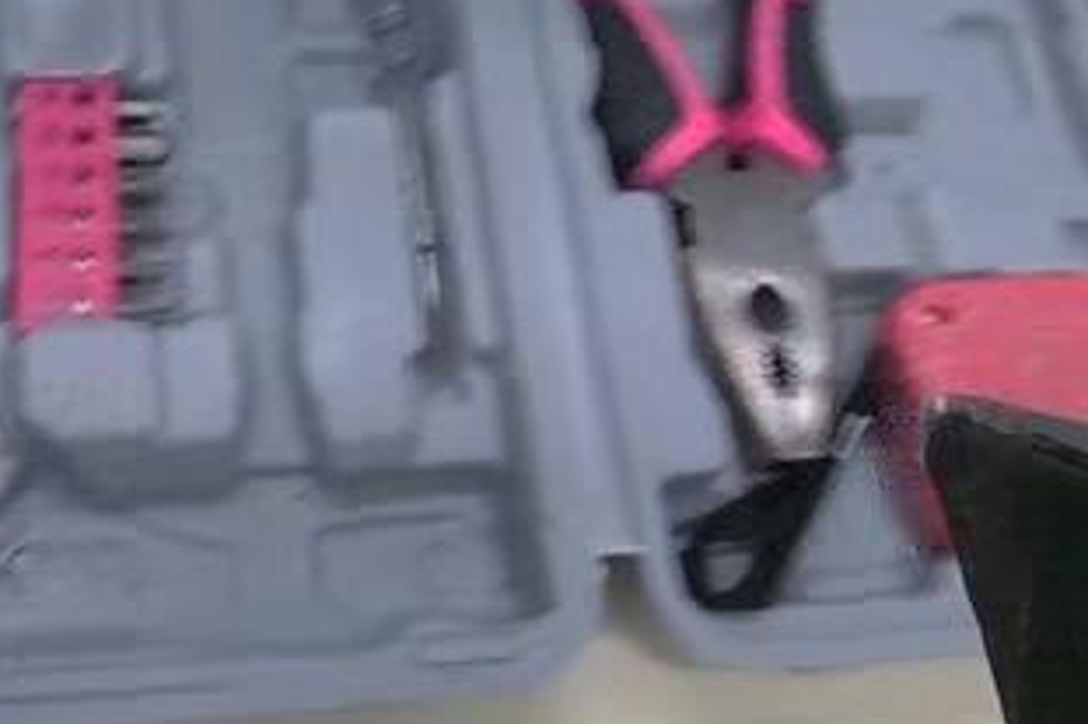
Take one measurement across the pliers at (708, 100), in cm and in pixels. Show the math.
Real size ≈ 4.4 cm
Endpoints: (597, 121), (824, 80)
Size in the image = √((824 − 597)² + (121 − 80)²) = 231 px
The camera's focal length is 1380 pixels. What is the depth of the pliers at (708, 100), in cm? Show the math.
Distance from the camera = focal length × real size ÷ size in the image = 1380 × 4.4 ÷ 231 = 26.3 cm
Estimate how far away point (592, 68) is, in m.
0.249
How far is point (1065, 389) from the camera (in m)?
0.229
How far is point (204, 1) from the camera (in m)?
0.257
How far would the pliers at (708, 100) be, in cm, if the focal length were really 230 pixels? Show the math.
Distance from the camera = focal length × real size ÷ size in the image = 230 × 4.4 ÷ 231 = 4.4 cm
